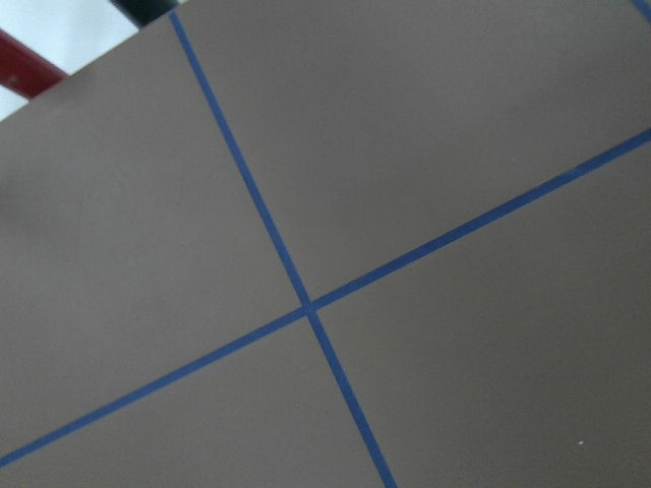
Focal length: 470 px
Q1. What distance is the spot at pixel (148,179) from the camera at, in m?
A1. 0.523 m

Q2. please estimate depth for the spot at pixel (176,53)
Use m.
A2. 0.547 m

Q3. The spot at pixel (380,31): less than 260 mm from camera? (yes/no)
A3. no

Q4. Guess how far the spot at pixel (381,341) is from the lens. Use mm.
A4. 429 mm

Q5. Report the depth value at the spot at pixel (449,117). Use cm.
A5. 45.1 cm

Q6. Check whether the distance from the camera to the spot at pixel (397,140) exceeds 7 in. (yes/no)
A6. yes

